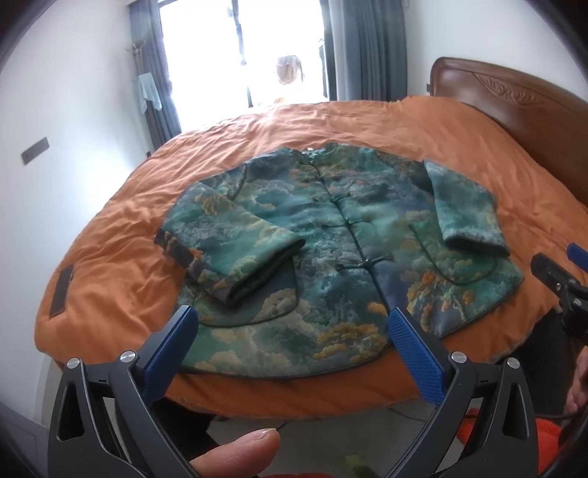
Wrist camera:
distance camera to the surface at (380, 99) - 2166mm
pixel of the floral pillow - no floral pillow visible
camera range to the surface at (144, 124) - 2032mm
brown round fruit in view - NO
